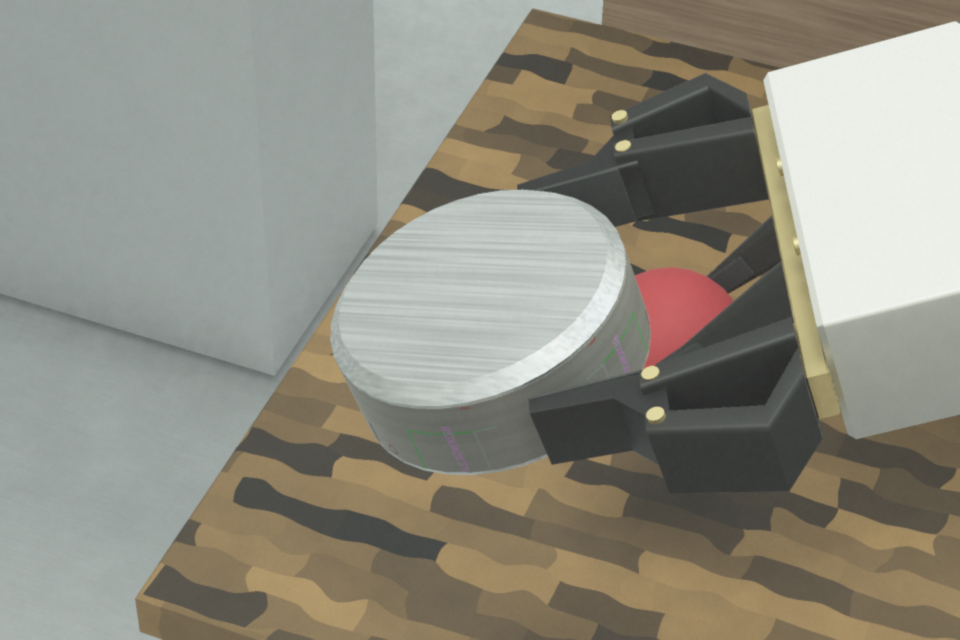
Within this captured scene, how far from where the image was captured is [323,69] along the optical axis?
194.1 cm

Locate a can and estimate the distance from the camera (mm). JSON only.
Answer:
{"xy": [485, 326], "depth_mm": 547}

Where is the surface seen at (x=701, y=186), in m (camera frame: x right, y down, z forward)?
(0.064, -0.039, 0.595)

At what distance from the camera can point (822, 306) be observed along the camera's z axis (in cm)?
50.7

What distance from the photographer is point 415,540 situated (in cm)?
100.6

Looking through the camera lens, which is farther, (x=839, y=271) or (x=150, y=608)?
(x=150, y=608)

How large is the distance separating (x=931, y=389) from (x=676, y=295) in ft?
1.173

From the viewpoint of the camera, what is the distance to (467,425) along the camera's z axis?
539mm

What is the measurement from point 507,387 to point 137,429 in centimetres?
149.5

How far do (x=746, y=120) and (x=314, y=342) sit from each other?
0.553 metres

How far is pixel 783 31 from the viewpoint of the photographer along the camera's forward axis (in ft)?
4.973

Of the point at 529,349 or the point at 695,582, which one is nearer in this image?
the point at 529,349

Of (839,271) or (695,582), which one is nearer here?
(839,271)

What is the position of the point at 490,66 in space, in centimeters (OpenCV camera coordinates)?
(1.2, -29.9, 243.3)

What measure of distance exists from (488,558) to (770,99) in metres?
0.464

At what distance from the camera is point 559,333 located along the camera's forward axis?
0.536 m

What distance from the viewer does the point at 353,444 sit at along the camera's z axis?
3.452ft

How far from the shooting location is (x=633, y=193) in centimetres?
59.8
